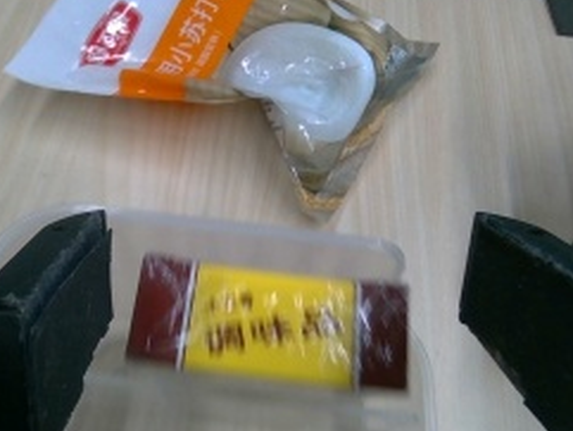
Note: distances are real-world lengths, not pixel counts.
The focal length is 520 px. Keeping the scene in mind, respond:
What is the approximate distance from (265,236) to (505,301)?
173 millimetres

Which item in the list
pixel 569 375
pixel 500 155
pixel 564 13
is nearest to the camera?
pixel 569 375

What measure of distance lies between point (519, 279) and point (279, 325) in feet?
0.159

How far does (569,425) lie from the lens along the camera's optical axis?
0.258 feet

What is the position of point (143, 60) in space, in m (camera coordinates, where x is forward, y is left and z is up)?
(0.279, 0.079, 0.086)

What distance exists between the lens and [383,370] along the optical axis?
4.39 inches

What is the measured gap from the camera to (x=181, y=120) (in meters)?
0.291

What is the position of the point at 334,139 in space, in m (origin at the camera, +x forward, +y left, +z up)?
(0.265, -0.024, 0.039)

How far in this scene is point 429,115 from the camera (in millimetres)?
314

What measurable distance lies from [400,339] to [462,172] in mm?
203

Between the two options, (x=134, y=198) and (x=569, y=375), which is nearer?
(x=569, y=375)

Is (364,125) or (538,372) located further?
(364,125)

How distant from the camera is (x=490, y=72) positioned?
0.338 meters

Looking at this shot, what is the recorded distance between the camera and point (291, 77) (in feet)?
0.934

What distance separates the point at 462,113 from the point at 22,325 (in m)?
0.301

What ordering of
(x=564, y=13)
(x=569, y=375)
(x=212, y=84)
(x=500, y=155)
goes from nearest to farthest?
(x=569, y=375), (x=212, y=84), (x=500, y=155), (x=564, y=13)

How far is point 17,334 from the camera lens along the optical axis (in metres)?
0.063

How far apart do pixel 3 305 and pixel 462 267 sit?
238 millimetres

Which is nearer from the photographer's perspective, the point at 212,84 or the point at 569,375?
the point at 569,375

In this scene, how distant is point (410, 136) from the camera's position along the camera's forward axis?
304mm

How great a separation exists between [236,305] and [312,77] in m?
0.199

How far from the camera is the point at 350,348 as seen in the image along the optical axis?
0.368 feet

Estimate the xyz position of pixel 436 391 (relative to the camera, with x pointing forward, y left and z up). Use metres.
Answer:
(0.234, -0.066, -0.078)
